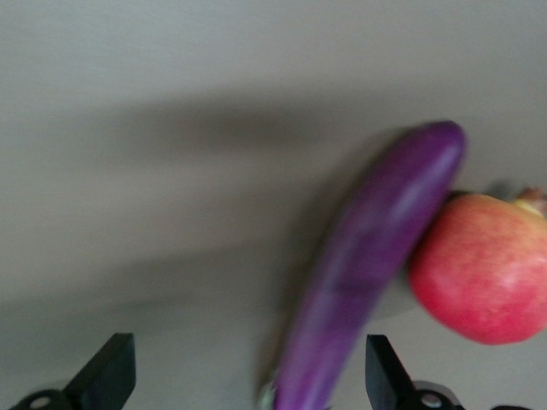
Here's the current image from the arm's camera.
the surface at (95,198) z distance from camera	192 millimeters.
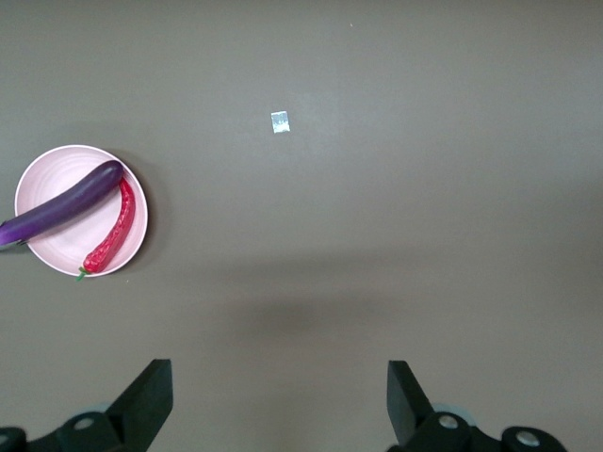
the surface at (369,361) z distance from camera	598 millimeters.
